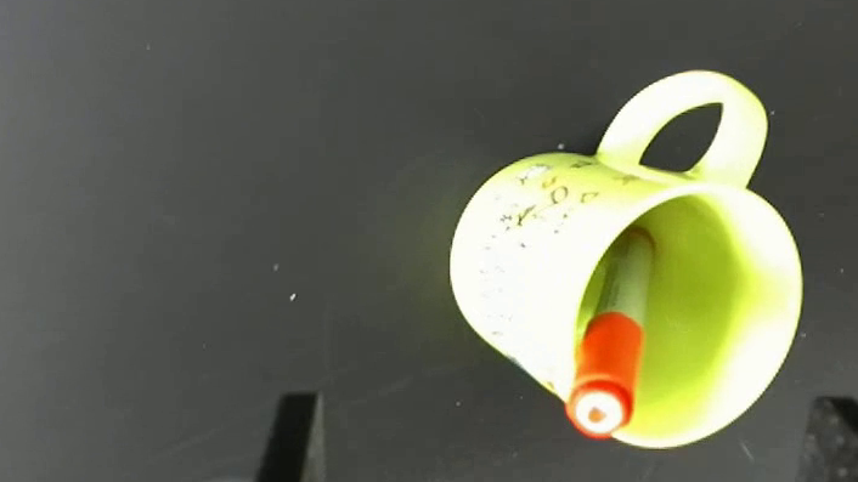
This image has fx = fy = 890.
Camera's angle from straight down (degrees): 23
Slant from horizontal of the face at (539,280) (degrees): 89
